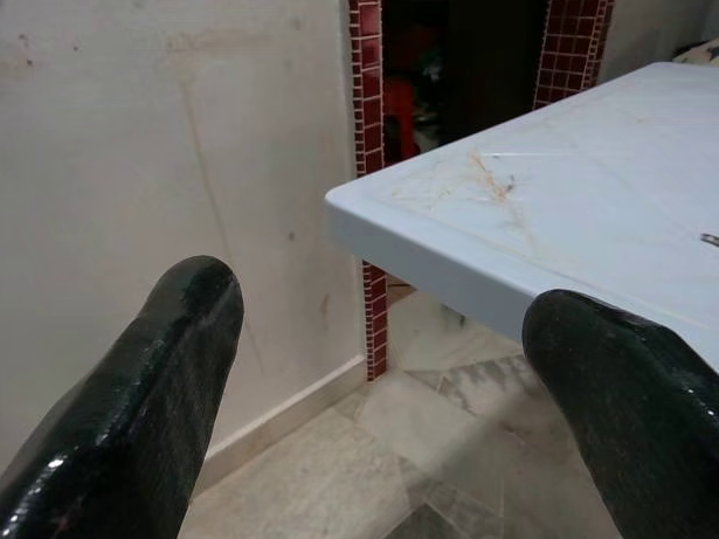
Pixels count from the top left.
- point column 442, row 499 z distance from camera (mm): 911
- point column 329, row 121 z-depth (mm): 844
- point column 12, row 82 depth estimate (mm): 540
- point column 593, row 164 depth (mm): 452
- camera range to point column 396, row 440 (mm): 1030
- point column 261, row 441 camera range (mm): 1006
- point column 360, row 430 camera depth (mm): 1056
